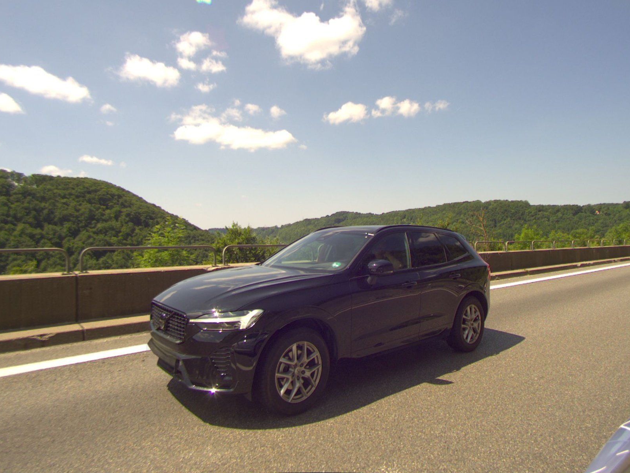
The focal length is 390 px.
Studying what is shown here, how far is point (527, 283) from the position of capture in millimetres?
11977

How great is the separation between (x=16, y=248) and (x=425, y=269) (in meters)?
5.86

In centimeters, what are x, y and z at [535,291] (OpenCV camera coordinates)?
(581, 140, 1025)

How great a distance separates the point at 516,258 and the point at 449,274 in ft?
41.6

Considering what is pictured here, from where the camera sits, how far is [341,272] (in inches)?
148

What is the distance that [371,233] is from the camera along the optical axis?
461 cm

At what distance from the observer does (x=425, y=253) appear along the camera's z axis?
182 inches

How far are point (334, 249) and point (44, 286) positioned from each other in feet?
14.3

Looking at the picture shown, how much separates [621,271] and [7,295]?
20.1 m

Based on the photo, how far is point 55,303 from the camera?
19.6ft

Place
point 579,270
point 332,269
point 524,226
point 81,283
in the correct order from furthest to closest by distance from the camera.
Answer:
point 524,226, point 579,270, point 81,283, point 332,269

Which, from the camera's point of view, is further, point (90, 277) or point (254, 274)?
point (90, 277)

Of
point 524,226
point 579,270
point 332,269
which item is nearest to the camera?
point 332,269

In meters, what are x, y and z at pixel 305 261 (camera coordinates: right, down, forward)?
(-0.11, 0.28, 4.48)

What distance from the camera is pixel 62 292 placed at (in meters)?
6.04

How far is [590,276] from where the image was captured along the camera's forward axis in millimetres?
14140

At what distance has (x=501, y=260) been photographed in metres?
14.9

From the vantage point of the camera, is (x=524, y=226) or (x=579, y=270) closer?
(x=579, y=270)

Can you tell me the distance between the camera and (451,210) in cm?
2095

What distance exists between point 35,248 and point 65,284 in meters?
0.68

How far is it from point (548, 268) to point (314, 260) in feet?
49.5

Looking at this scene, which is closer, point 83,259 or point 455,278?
point 455,278

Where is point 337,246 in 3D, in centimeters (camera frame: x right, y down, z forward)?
(32, 14, 554)
